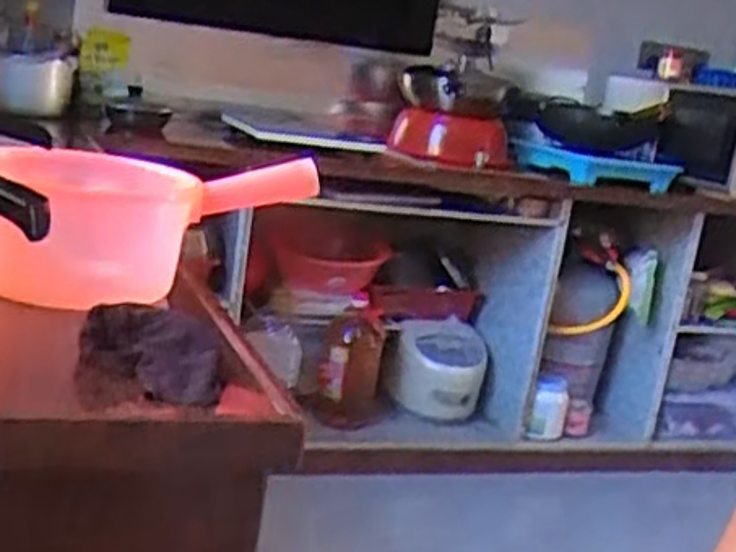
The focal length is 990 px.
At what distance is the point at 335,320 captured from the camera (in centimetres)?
239.1

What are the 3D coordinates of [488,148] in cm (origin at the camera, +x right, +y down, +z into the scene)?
(28.6, -30.4, 236.5)

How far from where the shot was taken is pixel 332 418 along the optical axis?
7.854 ft

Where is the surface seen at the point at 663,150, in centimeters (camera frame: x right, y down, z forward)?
(73.0, -31.1, 247.6)

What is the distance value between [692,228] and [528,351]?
518mm

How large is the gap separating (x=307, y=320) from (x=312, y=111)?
61.1 cm

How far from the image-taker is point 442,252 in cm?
259.7

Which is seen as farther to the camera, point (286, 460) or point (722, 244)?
point (722, 244)

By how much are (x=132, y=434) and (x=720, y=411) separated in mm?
2409

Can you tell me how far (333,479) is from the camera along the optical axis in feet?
7.17

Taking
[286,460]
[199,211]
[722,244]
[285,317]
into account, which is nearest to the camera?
[286,460]

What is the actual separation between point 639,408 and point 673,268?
0.38 metres

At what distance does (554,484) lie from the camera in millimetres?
2543

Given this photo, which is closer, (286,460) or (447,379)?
(286,460)

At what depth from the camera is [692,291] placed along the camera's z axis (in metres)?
2.61

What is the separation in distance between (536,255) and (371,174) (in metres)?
0.58

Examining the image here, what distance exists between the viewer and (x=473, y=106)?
252.8 centimetres

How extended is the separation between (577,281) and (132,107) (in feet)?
3.81

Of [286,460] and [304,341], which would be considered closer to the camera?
[286,460]

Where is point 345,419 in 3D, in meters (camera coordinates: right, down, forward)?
(-0.056, 0.350, 2.404)

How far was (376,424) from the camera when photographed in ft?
7.96

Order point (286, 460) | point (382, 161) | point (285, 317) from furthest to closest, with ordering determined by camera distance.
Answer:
point (285, 317) → point (382, 161) → point (286, 460)

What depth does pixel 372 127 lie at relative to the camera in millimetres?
2672
